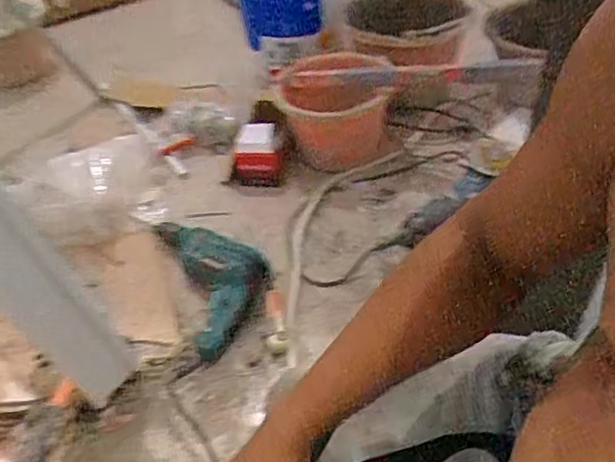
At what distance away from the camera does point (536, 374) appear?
49.1 centimetres

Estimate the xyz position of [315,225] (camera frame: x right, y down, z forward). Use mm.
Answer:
(15, -10, 1032)

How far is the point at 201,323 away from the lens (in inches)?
36.50

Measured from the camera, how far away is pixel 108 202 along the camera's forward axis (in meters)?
1.071

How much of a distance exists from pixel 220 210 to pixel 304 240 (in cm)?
19.6

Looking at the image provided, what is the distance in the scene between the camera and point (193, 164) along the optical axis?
120.1 centimetres

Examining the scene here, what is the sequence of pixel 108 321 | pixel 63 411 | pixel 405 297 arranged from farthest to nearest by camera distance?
pixel 108 321 > pixel 63 411 > pixel 405 297

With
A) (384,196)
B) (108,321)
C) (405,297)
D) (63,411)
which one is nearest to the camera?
(405,297)

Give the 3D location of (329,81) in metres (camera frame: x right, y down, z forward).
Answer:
(0.042, -0.285, 1.106)

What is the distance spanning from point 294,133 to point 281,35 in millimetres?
337

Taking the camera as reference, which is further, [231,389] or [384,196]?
[384,196]

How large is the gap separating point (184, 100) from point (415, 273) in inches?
37.64

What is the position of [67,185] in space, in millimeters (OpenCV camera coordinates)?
(-429, -81, 1039)

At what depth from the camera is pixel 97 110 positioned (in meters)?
1.320

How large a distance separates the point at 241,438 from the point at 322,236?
0.376 m

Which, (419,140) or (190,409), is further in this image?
(419,140)

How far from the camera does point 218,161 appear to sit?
1203 mm

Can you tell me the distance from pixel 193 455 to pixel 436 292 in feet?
1.527

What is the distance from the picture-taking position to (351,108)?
1038mm

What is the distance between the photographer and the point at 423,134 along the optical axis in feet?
3.791

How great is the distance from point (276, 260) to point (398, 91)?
382 mm

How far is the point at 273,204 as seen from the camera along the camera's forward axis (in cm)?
108.2
